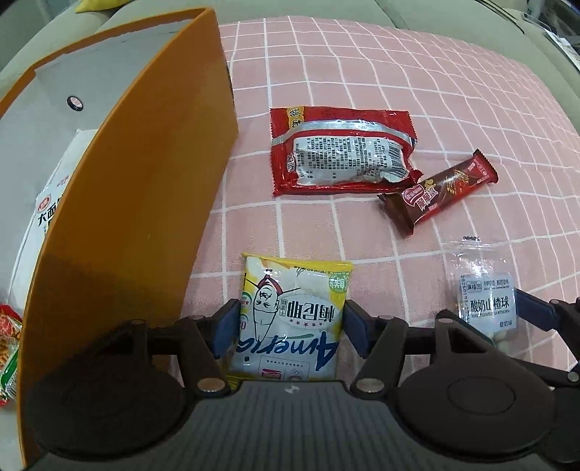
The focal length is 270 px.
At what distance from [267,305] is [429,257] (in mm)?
114

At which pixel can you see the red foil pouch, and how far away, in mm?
(340, 152), 174 mm

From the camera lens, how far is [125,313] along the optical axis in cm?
9.8

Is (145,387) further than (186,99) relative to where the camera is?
No

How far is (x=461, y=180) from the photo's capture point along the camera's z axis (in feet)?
0.588

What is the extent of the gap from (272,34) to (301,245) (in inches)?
11.66

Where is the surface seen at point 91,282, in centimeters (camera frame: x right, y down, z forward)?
(-7.0, 1.4, 7.5)

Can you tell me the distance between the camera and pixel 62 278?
2.40 inches

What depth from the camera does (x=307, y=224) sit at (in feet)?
0.584

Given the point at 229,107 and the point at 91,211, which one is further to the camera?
the point at 229,107

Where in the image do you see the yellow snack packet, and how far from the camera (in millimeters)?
(290,315), 139 millimeters

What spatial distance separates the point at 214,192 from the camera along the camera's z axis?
18.1 cm

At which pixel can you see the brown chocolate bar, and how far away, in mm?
(439, 191), 175 mm

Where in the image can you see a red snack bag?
(7, 347)

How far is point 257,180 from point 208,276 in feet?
0.251

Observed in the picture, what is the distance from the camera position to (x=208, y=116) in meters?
0.144

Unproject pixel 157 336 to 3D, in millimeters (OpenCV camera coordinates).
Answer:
(-49, 35, 86)

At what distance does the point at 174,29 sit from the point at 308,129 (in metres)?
0.118

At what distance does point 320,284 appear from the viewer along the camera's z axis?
0.475 ft

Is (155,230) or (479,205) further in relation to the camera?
(479,205)

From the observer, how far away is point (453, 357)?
6.3 cm

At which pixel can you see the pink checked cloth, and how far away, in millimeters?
[416,83], 240 millimeters

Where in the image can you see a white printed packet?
(47, 202)
